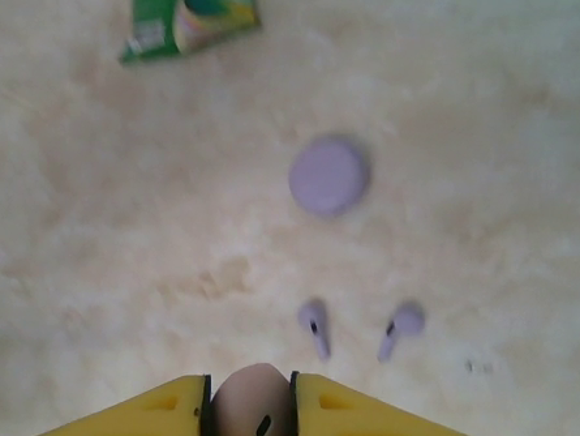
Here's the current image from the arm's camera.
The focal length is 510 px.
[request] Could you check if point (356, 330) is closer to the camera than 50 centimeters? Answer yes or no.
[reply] Yes
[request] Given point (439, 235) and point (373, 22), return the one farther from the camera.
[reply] Point (373, 22).
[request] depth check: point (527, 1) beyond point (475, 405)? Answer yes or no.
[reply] Yes
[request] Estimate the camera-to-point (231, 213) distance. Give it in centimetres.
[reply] Its depth is about 36.2 centimeters.
